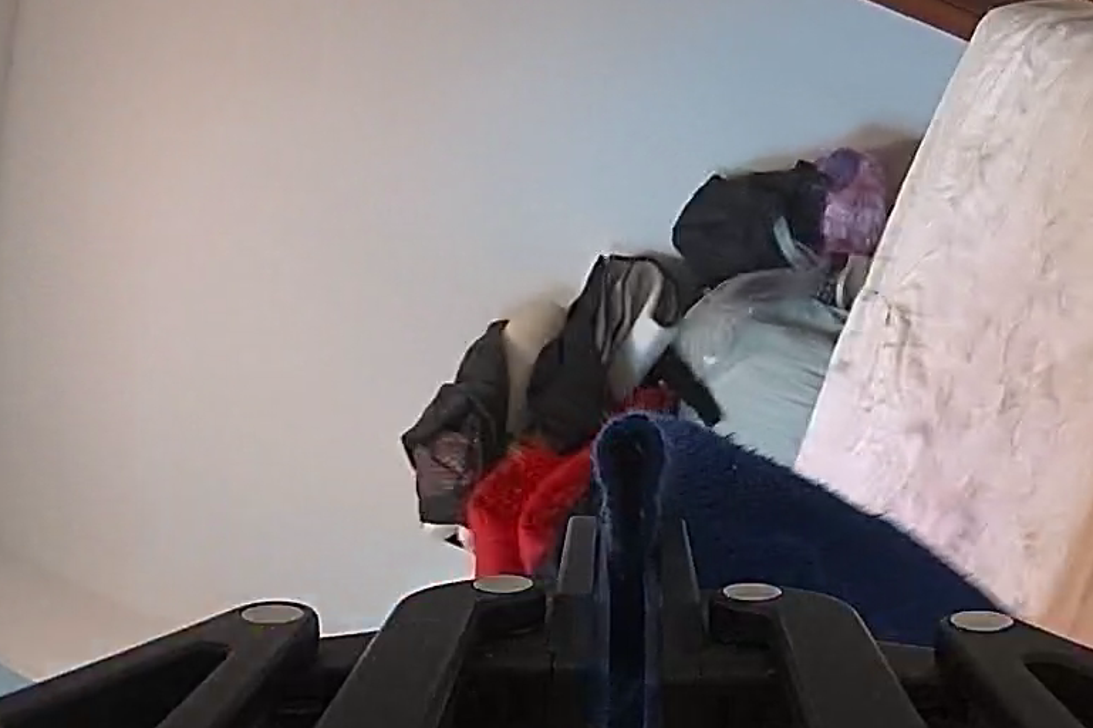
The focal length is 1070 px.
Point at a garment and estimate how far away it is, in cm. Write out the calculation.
Location: (458, 441)
Edges: (418, 499), (507, 357)
Apparent size = √((507 - 418)² + (499 - 357)²) = 168 px
Physical size ≈ 39.6 cm
Distance from the camera = focal length × physical size / apparent size = 1070 × 39.6 / 168 = 252.2 cm
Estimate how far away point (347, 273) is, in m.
2.785
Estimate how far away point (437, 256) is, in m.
2.730
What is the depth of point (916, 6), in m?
2.354
